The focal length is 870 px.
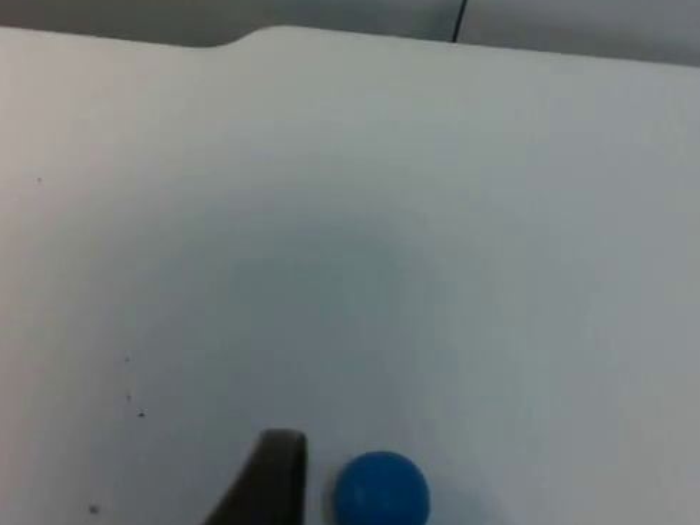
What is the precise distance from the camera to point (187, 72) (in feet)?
1.849

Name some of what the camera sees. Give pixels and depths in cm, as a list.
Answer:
- ball [379,498]: 38.2 cm

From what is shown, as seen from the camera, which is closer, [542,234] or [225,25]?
[542,234]

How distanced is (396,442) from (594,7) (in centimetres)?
33.4

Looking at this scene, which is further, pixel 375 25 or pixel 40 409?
pixel 375 25

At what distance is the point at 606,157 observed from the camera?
1.826 ft

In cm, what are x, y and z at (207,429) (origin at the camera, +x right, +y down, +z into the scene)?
(-7.0, 8.2, 43.1)

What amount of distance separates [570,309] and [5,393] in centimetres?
30.1

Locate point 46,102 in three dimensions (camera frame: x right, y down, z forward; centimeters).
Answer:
(-18.6, -9.8, 53.7)

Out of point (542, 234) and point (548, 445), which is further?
point (542, 234)

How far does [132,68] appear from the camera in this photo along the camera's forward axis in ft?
1.838

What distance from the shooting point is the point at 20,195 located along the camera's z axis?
497mm

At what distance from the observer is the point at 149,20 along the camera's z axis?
622 millimetres

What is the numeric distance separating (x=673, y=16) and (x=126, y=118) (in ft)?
1.203

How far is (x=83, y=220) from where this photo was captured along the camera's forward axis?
0.492 m

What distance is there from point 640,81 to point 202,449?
1.261 ft

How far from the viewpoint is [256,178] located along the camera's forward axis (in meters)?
0.521

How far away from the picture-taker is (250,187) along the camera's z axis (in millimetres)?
517
